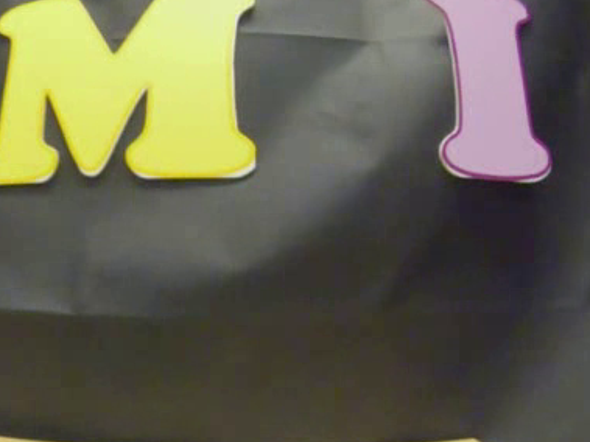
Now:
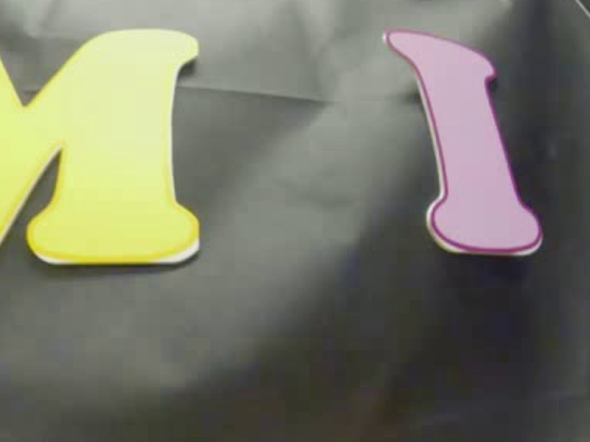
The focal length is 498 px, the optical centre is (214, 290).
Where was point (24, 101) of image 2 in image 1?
[112, 48]
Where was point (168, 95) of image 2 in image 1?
[231, 41]
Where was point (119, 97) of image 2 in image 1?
[190, 43]
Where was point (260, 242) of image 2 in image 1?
[303, 162]
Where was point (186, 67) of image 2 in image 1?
[245, 15]
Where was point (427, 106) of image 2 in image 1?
[453, 51]
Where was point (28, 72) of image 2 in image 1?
[113, 21]
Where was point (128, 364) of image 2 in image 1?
[203, 254]
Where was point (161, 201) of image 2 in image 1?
[226, 130]
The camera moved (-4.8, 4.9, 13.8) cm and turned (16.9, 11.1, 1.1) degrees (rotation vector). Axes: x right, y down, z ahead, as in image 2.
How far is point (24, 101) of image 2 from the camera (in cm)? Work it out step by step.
Match in image 1: (112, 48)
Lens distortion: too large to triangulate
Estimated depth ≈ 44.8 cm
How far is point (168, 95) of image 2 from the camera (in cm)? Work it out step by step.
Match in image 1: (231, 41)
Lens distortion: too large to triangulate
Estimated depth ≈ 46.5 cm
